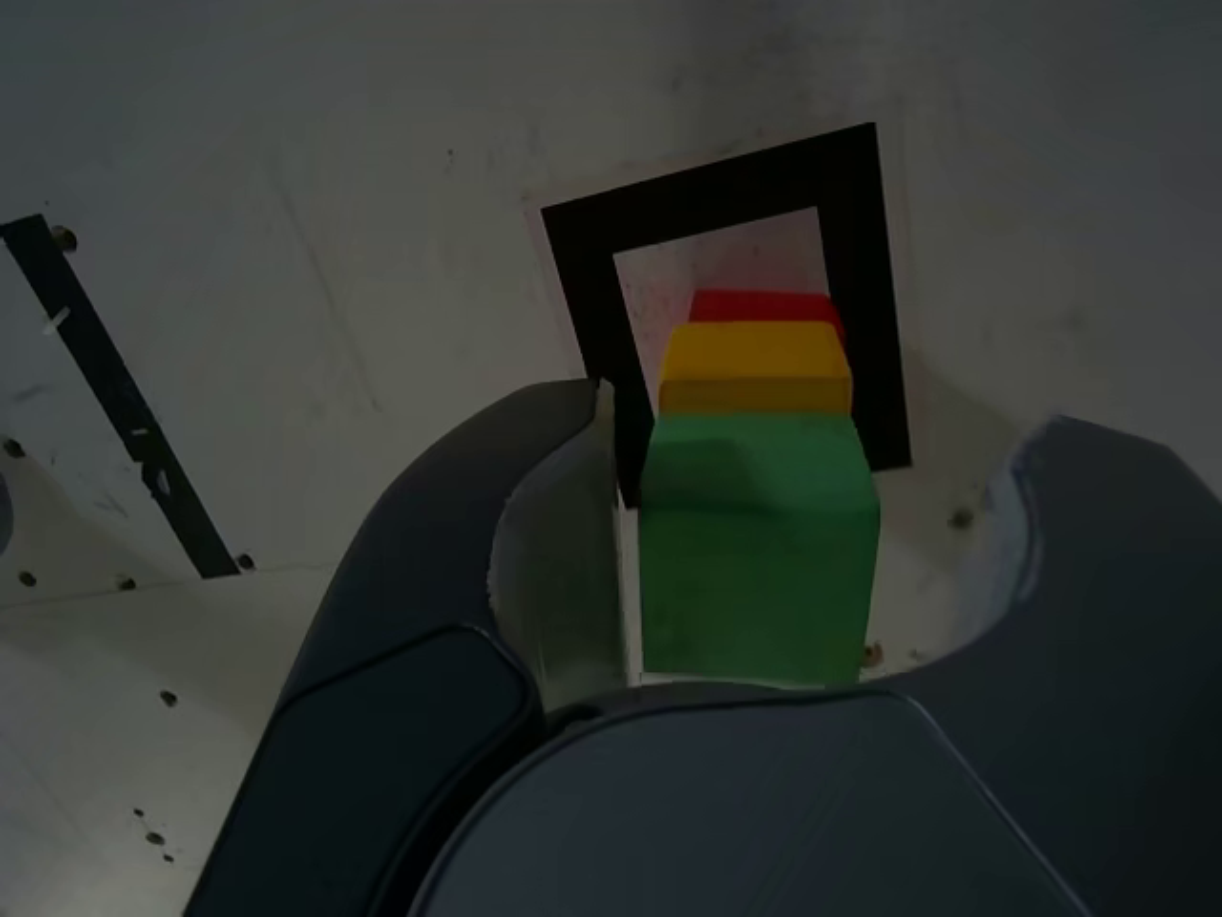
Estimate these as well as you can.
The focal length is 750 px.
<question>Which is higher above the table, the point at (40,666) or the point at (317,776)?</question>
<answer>the point at (317,776)</answer>
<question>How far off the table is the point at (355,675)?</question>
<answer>180 mm</answer>
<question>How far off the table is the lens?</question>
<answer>229 mm</answer>
